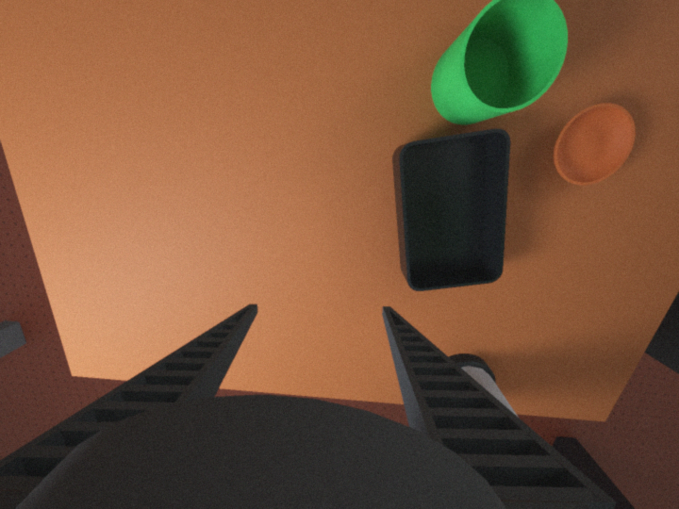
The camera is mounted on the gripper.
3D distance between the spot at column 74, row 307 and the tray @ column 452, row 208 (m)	0.54
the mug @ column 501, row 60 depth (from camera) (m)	0.27
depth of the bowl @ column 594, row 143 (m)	0.30
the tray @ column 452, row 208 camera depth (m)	0.33
